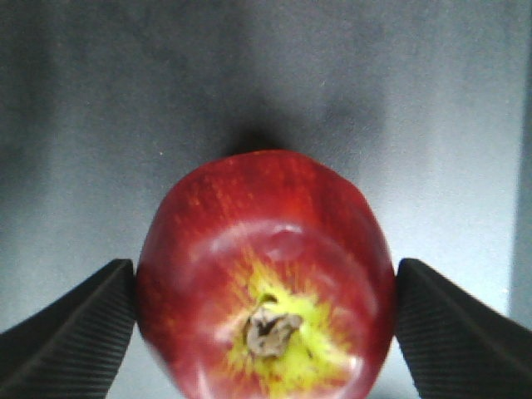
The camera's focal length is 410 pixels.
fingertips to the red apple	0.0 inches to the left / 0.5 inches up / 0.7 inches back.
